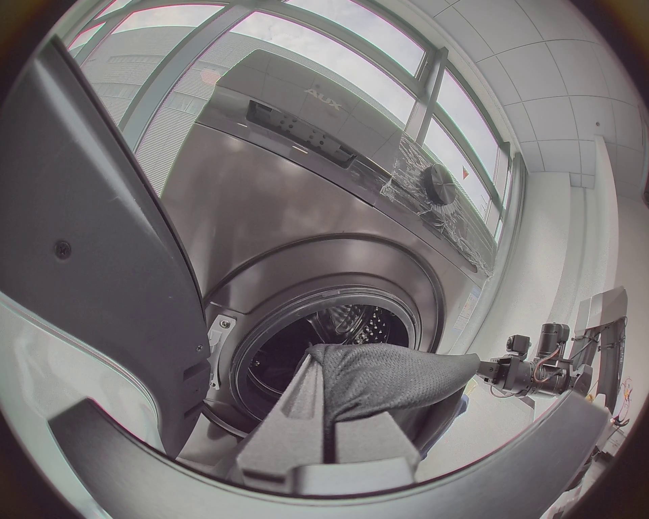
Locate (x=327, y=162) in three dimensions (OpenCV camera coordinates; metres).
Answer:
(0.003, -0.099, 0.165)

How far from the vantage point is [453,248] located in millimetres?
247

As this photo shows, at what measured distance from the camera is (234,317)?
18.3cm

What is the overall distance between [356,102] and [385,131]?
0.049 metres

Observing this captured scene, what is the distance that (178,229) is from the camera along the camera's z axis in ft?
0.466

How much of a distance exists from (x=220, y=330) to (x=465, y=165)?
2.008 meters

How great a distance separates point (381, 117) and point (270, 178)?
0.155 m

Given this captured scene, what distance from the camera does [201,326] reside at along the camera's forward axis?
0.394 feet

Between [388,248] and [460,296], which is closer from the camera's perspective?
[388,248]

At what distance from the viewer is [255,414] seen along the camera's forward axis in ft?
0.726

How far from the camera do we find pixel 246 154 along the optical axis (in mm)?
144

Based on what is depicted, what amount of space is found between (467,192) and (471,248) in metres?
1.696

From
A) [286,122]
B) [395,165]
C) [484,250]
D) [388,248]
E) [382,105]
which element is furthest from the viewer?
[382,105]

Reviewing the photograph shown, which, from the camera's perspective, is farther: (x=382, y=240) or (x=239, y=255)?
(x=382, y=240)

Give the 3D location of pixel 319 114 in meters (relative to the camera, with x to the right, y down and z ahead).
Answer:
(-0.005, -0.144, 0.145)

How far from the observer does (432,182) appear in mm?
191

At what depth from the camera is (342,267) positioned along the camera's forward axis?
20.9cm

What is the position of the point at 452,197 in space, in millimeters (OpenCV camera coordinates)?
(182, -88, 206)

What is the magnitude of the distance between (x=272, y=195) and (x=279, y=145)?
0.164 feet

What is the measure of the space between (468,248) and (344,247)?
23.7cm

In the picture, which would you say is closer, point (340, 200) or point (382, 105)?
point (340, 200)

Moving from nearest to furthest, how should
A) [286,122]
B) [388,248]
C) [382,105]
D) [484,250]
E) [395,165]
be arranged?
1. [286,122]
2. [395,165]
3. [388,248]
4. [484,250]
5. [382,105]

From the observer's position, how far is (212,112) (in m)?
0.122
